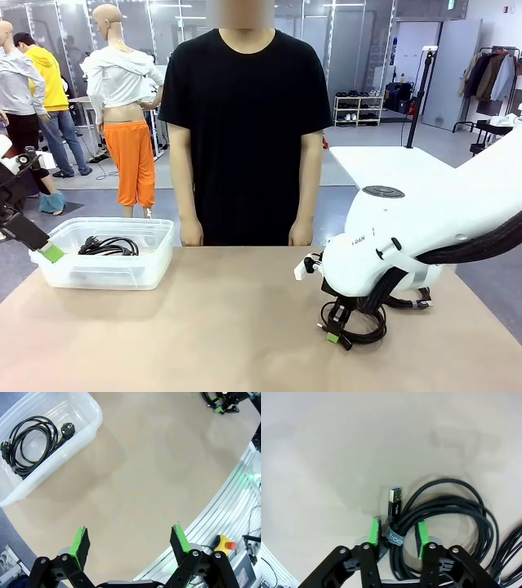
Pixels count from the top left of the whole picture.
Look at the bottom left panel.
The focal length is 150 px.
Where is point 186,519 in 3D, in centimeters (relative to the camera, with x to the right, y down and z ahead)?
(17.0, 7.8, 41.4)

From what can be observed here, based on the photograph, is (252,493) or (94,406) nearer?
(94,406)

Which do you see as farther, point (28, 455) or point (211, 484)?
point (211, 484)

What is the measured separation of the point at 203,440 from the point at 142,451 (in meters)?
0.221

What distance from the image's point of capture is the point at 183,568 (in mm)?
80

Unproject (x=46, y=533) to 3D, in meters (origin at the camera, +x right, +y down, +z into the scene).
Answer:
(-0.233, 0.113, 0.355)

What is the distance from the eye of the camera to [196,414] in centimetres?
43.6

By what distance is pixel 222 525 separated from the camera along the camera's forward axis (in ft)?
1.963

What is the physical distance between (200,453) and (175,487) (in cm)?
14.4

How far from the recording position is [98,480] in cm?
38.2

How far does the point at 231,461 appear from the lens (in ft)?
1.479

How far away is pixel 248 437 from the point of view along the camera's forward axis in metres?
0.477

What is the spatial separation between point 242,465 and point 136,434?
0.644m

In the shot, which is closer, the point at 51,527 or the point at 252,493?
the point at 51,527

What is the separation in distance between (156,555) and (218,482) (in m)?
0.309

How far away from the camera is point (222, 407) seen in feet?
1.360

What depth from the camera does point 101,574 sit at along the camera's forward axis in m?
0.372
